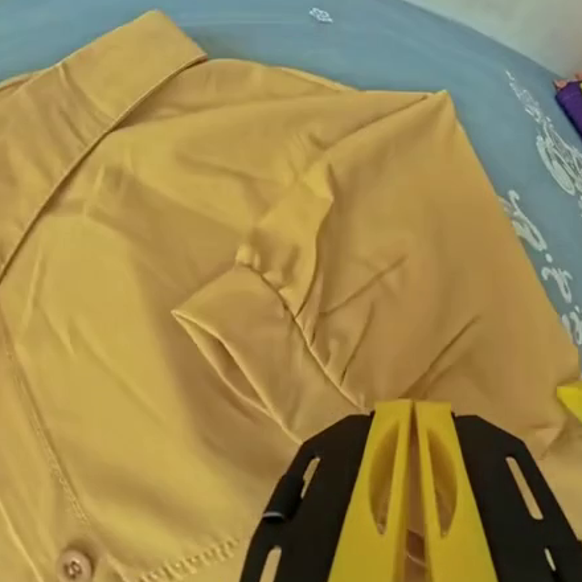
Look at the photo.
> Who's closer to the camera, the spot at (127, 213) or the spot at (524, 344)?
(a) the spot at (524, 344)
(b) the spot at (127, 213)
b
> How much distance separates the camera from the spot at (184, 517)?
(a) 115 millimetres
(b) 222 millimetres
a
> In terms of distance from the camera, by what margin does the spot at (144, 132) exceed the spot at (468, 507)?
(a) 225 millimetres
(b) 113 millimetres
b
> From where this photo was taken, how far away is the spot at (332, 486)?
(a) 129 millimetres
(b) 51 millimetres
(c) 32 millimetres
(d) 81 millimetres
d
> distance from camera to the spot at (464, 553)?
(a) 54 millimetres
(b) 102 millimetres
a
